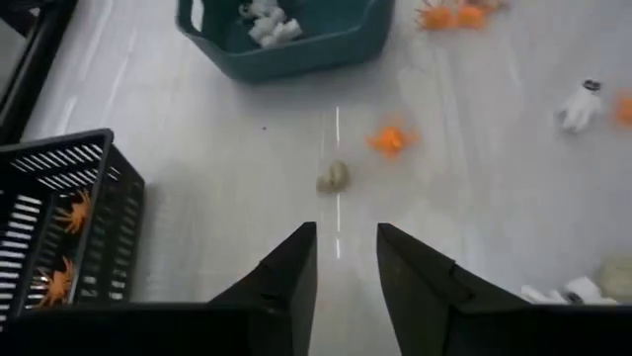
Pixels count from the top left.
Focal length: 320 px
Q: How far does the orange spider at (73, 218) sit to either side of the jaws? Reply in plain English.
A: The lateral shift required before the jaws line up with the orange spider at (73, 218) is 194 mm to the left.
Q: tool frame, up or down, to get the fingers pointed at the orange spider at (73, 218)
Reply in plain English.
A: To aim directly at the orange spider at (73, 218), the end effector must shift, in its own frame, down.
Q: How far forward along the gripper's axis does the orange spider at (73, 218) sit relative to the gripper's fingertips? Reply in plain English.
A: The fingertips would draw even with the orange spider at (73, 218) after a forward move of 116 mm.
